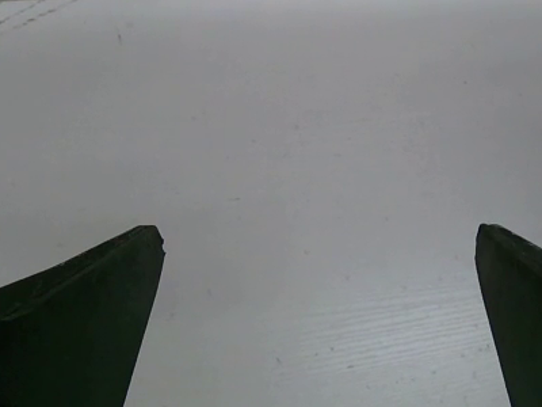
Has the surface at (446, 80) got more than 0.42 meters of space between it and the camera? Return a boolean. True
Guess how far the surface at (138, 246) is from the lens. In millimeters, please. 141 millimeters
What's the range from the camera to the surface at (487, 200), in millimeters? 479 millimeters
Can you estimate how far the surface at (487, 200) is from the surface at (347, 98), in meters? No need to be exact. 0.17 meters
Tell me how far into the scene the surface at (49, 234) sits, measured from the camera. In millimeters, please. 472 millimeters
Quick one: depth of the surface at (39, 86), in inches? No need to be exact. 21 inches
